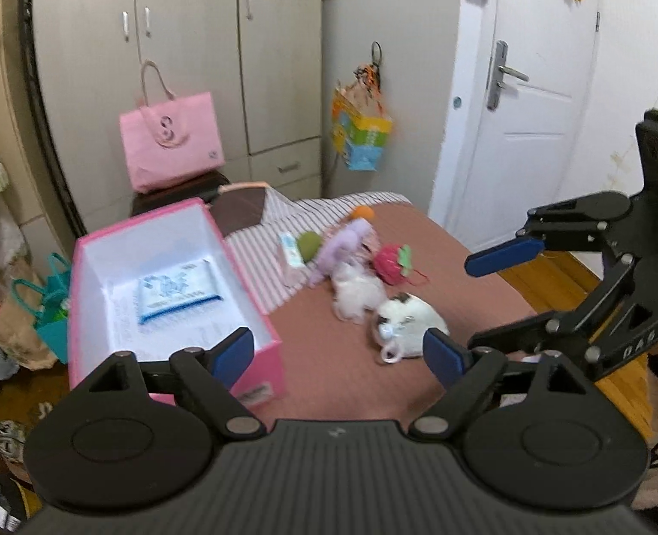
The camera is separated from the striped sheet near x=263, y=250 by 53 centimetres.
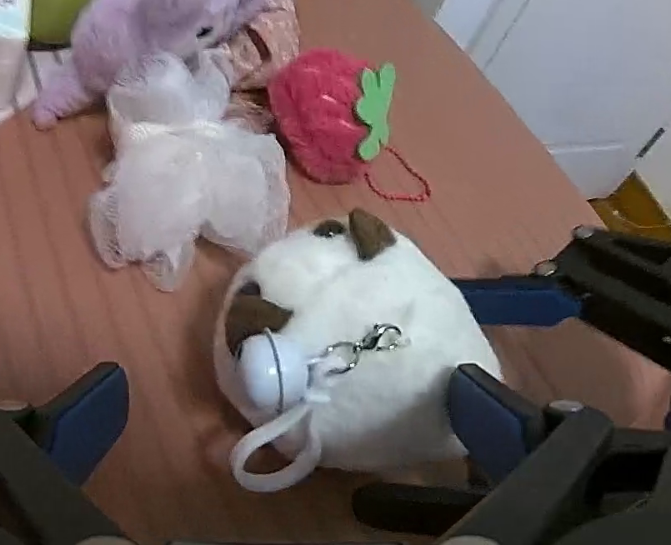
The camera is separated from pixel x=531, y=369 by 26 centimetres.
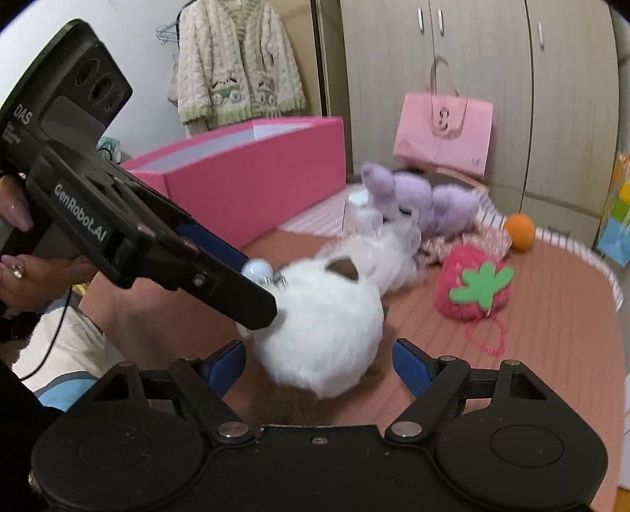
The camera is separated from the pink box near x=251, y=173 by 29 centimetres.
